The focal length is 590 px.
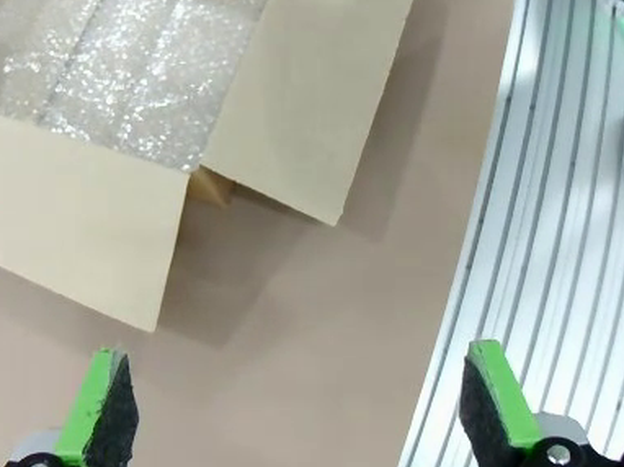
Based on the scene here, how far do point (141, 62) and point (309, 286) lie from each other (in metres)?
0.271

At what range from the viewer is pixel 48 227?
17.85 inches

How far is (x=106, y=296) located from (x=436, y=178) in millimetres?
294

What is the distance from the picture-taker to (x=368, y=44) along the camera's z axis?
47.6 centimetres

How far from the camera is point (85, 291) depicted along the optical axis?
0.454 meters

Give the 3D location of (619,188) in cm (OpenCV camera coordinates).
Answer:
(36.3, -4.8, 63.2)

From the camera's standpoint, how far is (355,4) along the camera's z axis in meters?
0.470

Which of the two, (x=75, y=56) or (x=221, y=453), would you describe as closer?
(x=221, y=453)

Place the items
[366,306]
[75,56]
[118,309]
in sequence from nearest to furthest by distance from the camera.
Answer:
[118,309]
[366,306]
[75,56]

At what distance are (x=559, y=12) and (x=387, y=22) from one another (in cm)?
34.4

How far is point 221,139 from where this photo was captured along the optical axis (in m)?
0.417

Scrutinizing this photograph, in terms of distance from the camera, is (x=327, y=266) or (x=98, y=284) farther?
(x=327, y=266)

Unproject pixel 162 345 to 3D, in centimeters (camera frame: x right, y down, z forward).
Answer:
(-13.0, 9.9, 49.9)

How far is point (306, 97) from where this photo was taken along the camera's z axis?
44.8cm

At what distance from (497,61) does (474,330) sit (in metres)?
0.283

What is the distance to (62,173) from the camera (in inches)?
17.44

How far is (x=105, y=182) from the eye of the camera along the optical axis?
435mm
